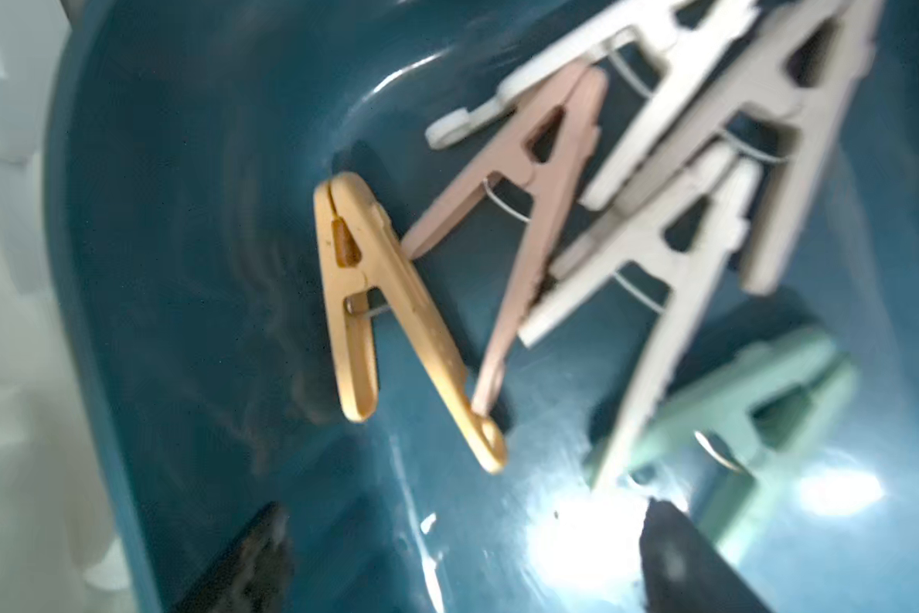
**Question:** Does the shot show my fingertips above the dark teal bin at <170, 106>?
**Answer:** No.

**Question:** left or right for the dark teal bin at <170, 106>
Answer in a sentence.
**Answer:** To grasp the dark teal bin at <170, 106>, the jaws have to slide left.

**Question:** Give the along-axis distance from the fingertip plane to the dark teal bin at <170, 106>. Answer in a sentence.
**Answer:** Along where the gripper points, the separation between its tips and the dark teal bin at <170, 106> is 3.8cm.

